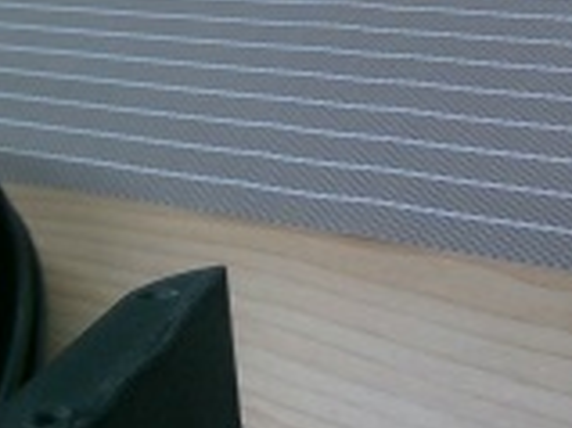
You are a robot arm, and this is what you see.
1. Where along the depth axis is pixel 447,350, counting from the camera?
Roughly 19.6 centimetres
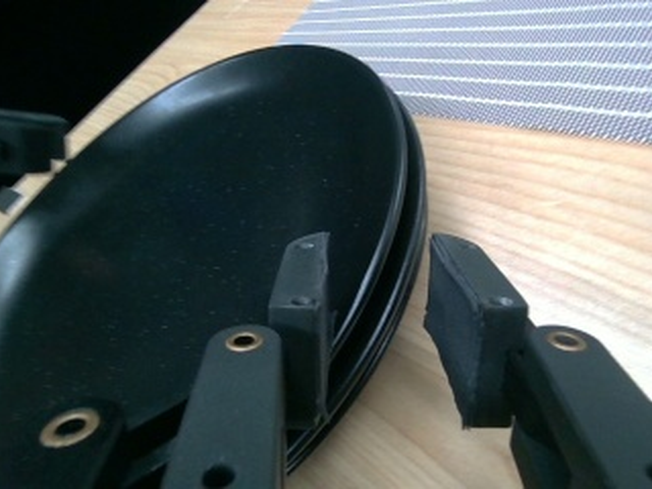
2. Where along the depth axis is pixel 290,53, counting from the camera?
Roughly 20.1 centimetres
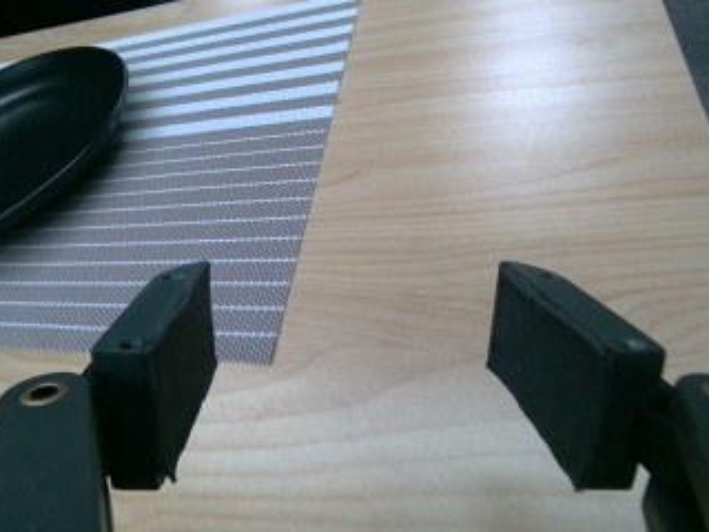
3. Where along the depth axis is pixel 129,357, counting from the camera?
Roughly 6.5 centimetres
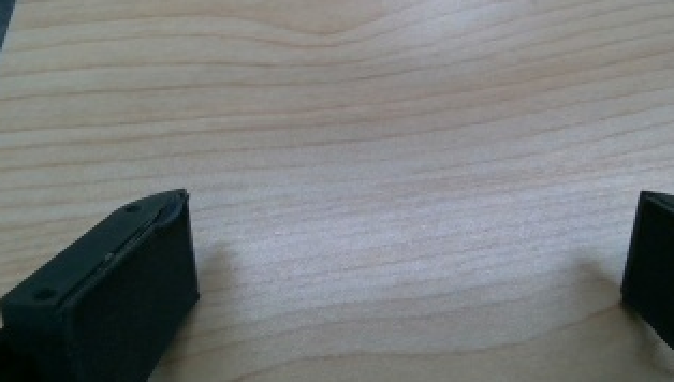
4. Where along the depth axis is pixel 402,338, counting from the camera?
Roughly 9.4 centimetres
